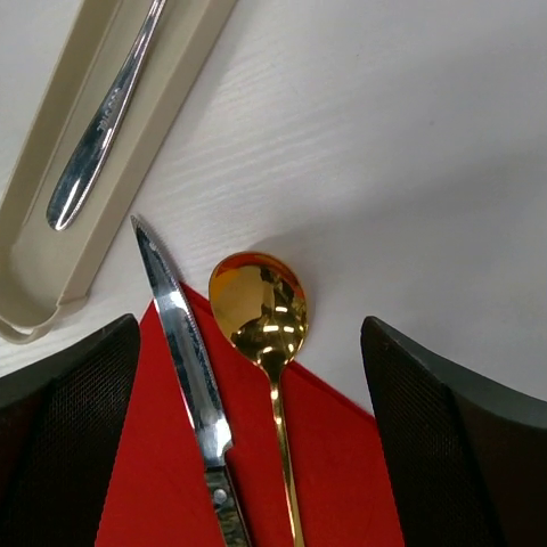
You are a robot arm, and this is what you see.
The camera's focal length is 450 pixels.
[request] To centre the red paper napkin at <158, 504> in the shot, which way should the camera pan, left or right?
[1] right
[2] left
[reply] 2
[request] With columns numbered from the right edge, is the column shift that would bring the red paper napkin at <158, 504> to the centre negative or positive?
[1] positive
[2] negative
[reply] 2
